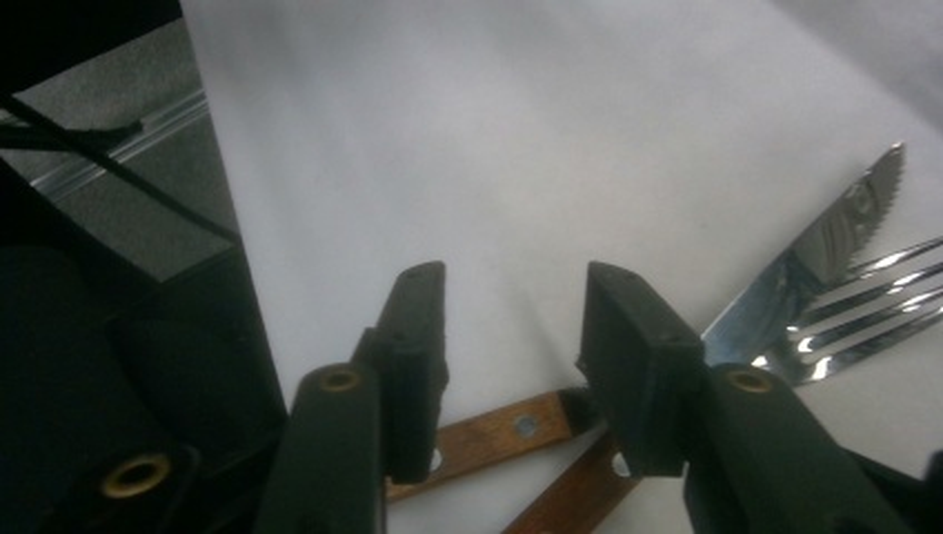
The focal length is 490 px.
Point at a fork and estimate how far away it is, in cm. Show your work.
Location: (844, 330)
Edge pixels: (839, 284), (873, 354)
Size in pixels = √((873 - 839)² + (354 - 284)²) = 78 px
Physical size ≈ 1.9 cm
Distance from the camera = focal length × physical size / size in pixels = 490 × 1.9 / 78 = 11.9 cm
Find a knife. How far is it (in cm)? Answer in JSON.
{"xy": [806, 268], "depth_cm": 12.7}
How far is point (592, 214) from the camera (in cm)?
15.6
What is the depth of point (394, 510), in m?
0.135
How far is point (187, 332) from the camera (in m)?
0.242
